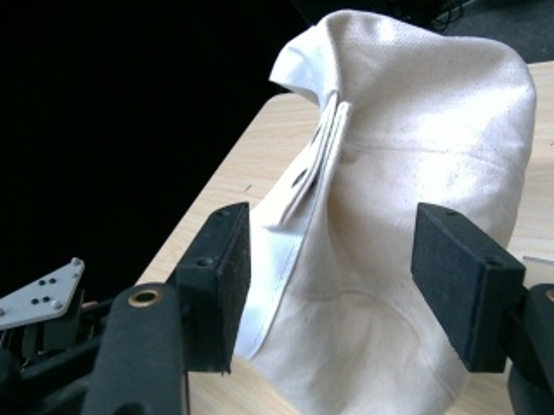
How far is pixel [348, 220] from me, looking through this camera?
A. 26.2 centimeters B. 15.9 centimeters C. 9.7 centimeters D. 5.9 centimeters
B.
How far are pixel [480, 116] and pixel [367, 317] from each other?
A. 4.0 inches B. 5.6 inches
A.
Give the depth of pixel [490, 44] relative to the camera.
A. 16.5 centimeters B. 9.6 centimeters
A.
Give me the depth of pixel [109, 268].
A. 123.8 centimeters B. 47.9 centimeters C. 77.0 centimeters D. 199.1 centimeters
A.
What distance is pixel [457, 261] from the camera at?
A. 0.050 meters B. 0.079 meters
B.
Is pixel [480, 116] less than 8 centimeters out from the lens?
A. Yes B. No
B.
